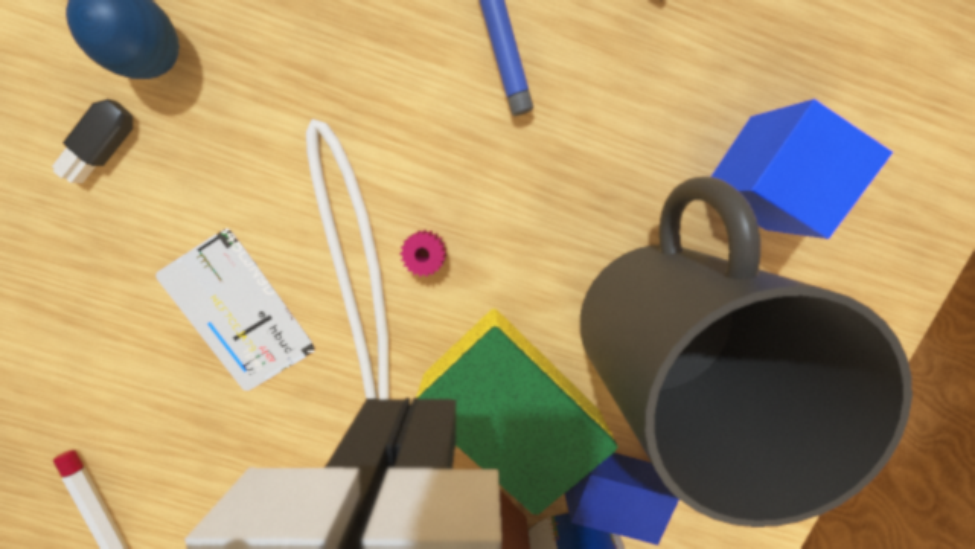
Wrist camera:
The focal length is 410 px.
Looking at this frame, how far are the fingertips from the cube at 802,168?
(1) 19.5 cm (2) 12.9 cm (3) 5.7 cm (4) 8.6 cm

1

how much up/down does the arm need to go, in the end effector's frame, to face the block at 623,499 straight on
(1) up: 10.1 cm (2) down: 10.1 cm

2

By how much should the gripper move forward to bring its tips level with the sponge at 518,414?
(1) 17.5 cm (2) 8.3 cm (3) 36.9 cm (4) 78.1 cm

2

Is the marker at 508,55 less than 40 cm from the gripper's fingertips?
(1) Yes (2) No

1

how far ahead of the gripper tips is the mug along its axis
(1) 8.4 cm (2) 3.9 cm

1

